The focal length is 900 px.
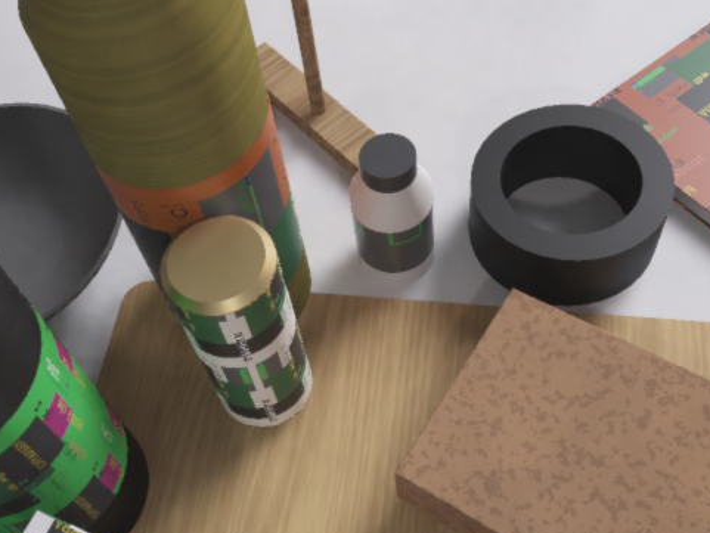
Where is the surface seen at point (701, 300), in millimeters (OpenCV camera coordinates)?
(192, 19, 517)

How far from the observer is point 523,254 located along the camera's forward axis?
1.616 ft

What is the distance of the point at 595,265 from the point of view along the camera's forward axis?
48.6 cm

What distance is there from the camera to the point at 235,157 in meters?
0.396

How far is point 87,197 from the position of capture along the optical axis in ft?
1.908

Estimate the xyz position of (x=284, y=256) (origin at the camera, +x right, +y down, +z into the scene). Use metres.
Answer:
(-0.038, -0.006, 0.479)

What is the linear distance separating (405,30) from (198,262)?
1.061 ft

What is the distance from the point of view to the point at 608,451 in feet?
1.429

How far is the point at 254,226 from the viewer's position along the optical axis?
406 mm

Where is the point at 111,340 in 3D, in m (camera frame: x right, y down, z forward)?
(-0.147, 0.044, 0.535)

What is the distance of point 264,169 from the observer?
1.386 ft

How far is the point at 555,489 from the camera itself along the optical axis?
42.7cm

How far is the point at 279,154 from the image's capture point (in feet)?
1.449
